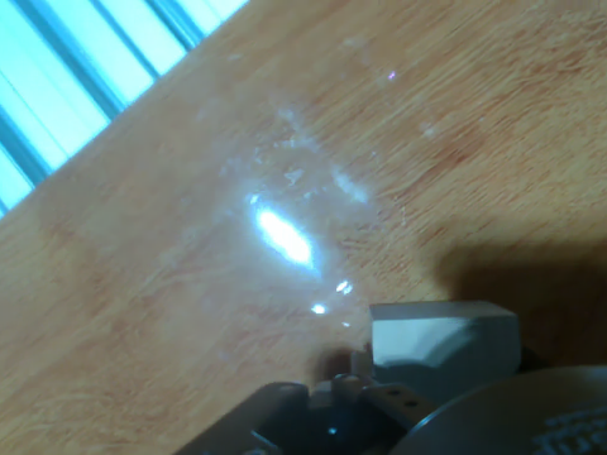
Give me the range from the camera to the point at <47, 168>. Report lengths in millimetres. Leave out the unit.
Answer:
264
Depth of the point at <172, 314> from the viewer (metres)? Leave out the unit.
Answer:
0.255
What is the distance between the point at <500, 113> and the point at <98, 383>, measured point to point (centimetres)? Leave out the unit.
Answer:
21.0
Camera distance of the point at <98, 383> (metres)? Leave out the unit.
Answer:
0.258
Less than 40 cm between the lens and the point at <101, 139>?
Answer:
yes
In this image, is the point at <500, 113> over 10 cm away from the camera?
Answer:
yes
